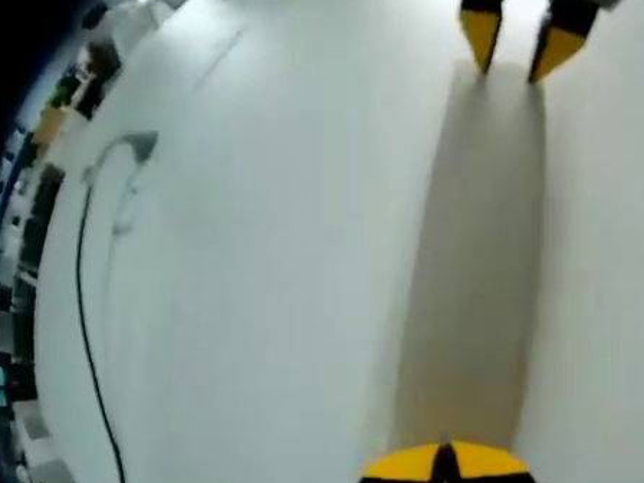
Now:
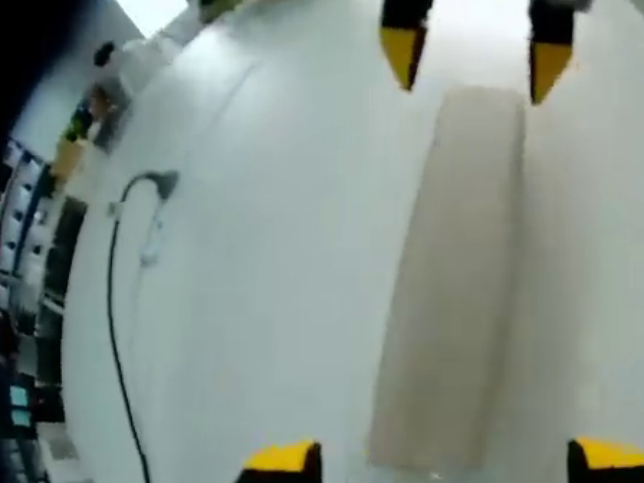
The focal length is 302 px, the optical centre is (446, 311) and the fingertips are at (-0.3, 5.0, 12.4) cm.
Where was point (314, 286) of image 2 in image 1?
[304, 272]
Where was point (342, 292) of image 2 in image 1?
[338, 280]
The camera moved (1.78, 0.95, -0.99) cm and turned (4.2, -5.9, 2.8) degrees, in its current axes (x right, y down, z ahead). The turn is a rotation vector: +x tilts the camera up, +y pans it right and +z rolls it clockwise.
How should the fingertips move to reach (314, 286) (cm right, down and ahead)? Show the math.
In image 1: (304, 272)
Lens distortion: significant, but it mostly cancels in the depth
Corrected for the turn = (304, 272) rotated by (-4.2, 5.9, -2.8) degrees = (340, 301)
Shift in x = 340 - 314 = 26 px
Pixels from centre = 340 - 446 = -106 px
Depth = (focal length * move right - pixels from centre * move ahead) / shift = (302 * 1.78 - (-106) * (-0.99)) / 26 = (537.56 - 104.94) / 26 = 432.62 / 26 = 16.6 cm
Right of the camera: about -7.9 cm
Down from the camera: about -1.5 cm
Offset = (right, down, depth) - fingertips = (-7.9, -1.5, 16.6) - (-0.3, 5.0, 12.4) = (-7.6, -6.5, 4.2) cm
Would closing now pinch that exact spot? no
